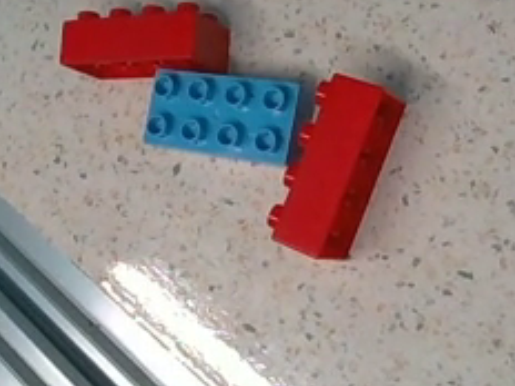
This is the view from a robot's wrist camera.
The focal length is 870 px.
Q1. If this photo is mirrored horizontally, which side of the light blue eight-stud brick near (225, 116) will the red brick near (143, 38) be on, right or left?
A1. Right

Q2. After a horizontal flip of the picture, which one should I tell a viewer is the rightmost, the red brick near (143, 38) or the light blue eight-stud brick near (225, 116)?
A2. The red brick

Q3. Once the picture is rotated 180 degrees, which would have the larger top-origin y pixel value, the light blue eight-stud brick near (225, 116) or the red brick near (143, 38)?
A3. The red brick

